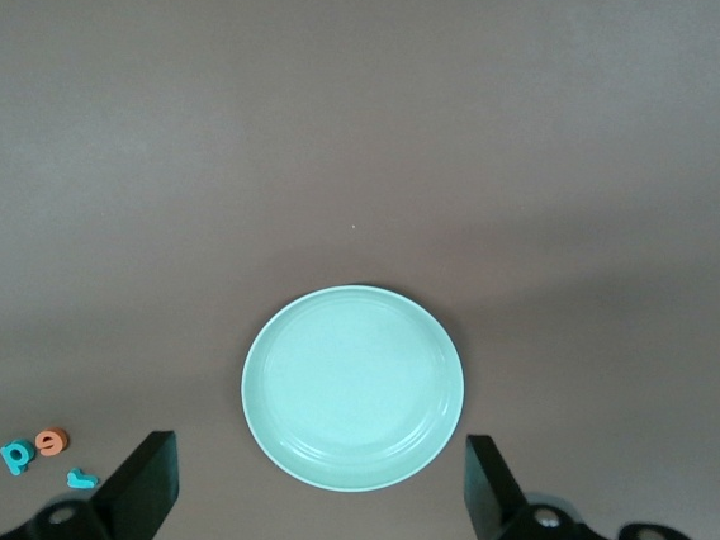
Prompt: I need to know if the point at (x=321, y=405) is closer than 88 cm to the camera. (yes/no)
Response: Yes

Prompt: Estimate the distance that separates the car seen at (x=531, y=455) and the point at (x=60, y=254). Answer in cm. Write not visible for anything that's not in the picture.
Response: not visible

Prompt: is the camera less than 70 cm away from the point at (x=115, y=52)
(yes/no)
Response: Yes

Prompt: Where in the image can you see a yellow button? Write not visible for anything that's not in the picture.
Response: not visible

